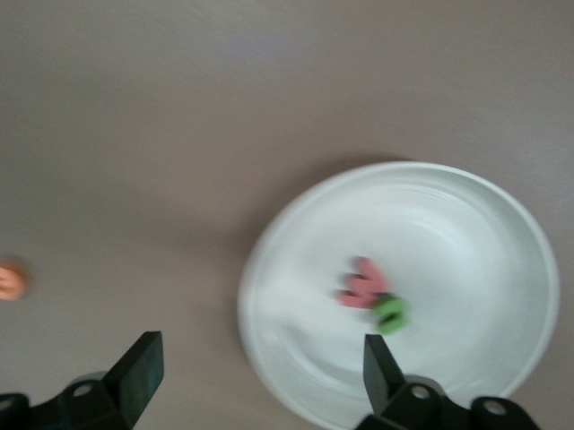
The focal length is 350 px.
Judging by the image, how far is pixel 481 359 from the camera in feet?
0.795

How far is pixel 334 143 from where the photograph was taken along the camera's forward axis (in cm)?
22.0

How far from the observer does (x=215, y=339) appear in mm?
258

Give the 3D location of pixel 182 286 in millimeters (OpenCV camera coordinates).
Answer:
(-76, 50, 248)

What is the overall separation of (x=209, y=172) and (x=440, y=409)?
18.0cm

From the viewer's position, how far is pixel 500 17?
0.199m

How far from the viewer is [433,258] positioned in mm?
231

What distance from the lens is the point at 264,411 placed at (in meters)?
0.274

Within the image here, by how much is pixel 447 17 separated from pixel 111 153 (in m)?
0.223

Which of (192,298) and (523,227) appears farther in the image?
(192,298)

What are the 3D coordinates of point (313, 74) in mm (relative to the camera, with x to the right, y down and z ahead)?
(15, -86, 210)

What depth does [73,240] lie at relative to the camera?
24.1cm

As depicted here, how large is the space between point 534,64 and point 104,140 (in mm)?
270

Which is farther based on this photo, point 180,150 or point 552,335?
point 552,335

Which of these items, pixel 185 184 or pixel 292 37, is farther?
pixel 185 184

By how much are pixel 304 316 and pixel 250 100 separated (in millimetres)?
149

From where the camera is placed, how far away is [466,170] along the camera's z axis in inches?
8.74

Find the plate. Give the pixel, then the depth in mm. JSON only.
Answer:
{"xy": [465, 234], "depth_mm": 224}
